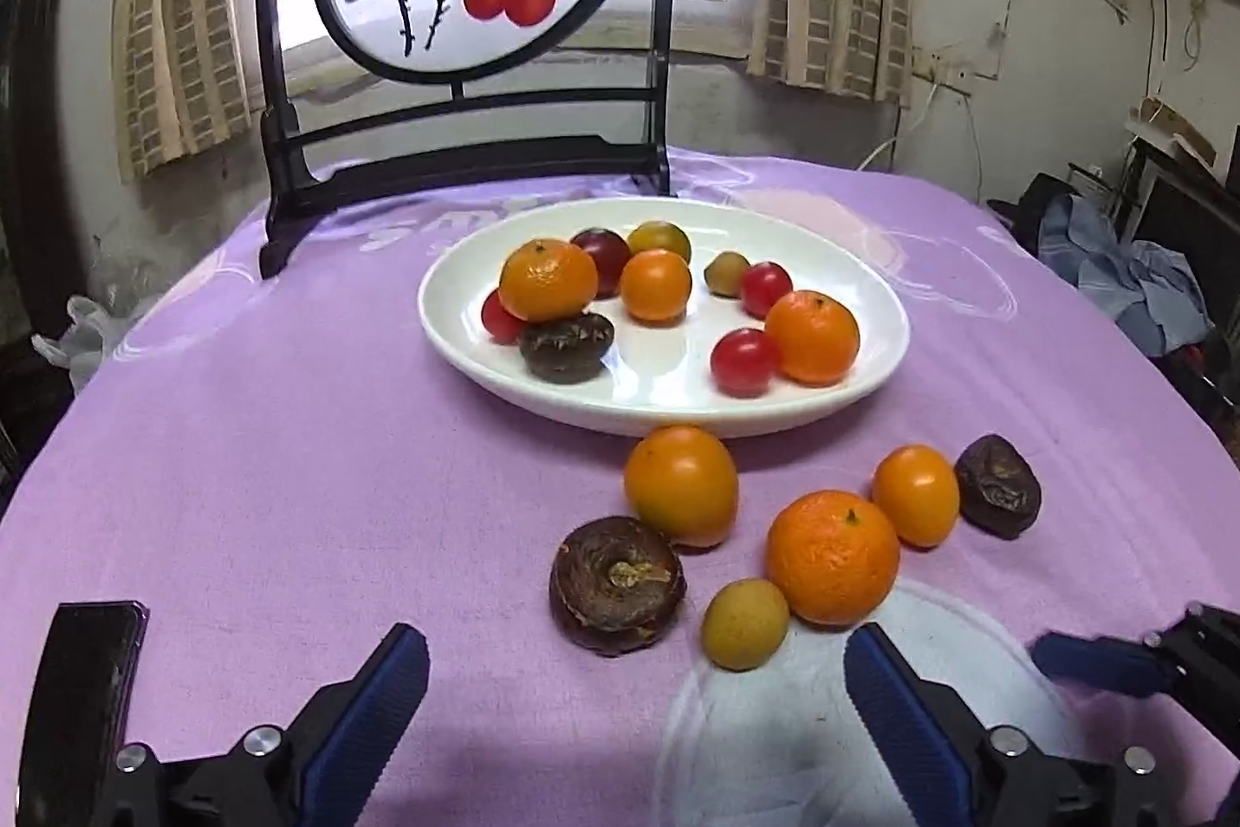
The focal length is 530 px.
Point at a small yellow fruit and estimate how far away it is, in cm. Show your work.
Position in the image: (745, 621)
Endpoints: (723, 668), (767, 580)
Size in pixels = √((767 − 723)² + (668 − 580)²) = 98 px
True size ≈ 2.9 cm
Distance = focal length × true size / size in pixels = 530 × 2.9 / 98 = 15.7 cm
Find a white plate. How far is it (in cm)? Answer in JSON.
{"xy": [670, 413], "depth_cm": 17.6}
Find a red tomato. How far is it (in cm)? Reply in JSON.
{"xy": [741, 361], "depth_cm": 21.6}
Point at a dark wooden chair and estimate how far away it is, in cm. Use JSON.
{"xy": [464, 166], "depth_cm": 39.3}
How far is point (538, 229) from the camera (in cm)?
32.2
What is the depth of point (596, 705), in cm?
14.6
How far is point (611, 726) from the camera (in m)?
0.14
